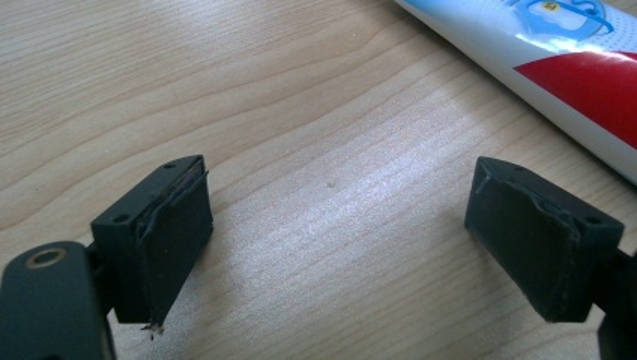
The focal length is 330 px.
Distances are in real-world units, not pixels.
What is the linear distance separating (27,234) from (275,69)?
0.100 meters

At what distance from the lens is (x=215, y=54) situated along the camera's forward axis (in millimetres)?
132

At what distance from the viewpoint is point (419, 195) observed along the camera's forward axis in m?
0.109

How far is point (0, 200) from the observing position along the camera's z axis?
0.106m

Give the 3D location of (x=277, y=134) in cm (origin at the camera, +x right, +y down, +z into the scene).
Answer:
(-1.5, -1.7, 11.8)

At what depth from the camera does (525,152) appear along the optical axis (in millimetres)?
117

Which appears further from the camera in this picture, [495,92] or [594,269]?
[495,92]

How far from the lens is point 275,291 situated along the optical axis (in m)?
0.096

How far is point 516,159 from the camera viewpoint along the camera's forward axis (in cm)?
11.6

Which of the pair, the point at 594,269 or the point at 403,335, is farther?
the point at 403,335

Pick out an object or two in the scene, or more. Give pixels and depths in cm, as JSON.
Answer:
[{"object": "tube", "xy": [555, 68], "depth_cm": 10.4}]

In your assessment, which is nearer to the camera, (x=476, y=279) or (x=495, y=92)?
(x=476, y=279)

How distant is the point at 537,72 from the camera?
4.25 inches

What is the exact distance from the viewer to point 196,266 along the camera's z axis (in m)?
0.099

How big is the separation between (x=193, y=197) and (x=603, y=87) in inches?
4.85

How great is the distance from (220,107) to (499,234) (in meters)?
0.101

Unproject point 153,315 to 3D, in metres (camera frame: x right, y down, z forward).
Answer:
(-0.033, 0.027, 0.065)

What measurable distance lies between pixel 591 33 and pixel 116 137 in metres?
0.161
